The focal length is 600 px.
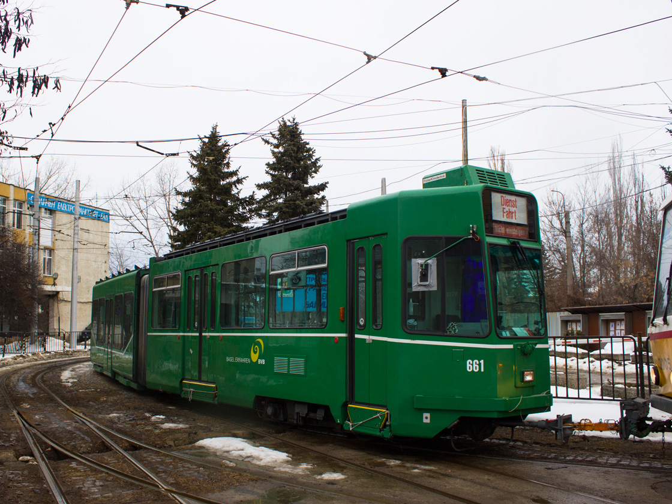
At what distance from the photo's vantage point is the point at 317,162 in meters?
29.3

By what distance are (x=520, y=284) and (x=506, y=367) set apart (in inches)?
41.3

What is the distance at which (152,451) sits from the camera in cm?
798

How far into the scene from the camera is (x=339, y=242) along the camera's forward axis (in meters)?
8.01

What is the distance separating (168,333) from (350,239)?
653 cm

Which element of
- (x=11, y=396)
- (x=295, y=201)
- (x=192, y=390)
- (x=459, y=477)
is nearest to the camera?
(x=459, y=477)

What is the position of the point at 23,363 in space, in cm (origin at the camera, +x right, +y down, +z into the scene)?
(-1480, 529, 2810)

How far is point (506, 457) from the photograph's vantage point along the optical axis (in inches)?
290

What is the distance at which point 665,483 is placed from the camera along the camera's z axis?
6.05 meters

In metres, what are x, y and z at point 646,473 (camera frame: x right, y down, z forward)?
(3.34, 2.39, 6.47)

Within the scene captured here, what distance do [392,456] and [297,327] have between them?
226 centimetres

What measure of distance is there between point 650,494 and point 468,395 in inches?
77.4

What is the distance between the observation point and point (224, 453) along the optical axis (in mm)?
7775

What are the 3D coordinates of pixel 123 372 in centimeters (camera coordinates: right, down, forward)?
(-569, 322, 1594)

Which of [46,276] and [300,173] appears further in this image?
[46,276]

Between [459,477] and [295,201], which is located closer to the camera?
[459,477]

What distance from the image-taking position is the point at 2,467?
7070 mm

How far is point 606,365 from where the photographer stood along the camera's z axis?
17.6 m

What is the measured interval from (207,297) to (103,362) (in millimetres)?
8995

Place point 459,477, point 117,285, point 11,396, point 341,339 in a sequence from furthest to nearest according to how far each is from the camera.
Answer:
point 117,285, point 11,396, point 341,339, point 459,477

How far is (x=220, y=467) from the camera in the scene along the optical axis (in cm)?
698

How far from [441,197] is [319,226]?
1.94 m

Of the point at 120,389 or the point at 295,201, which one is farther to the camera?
the point at 295,201
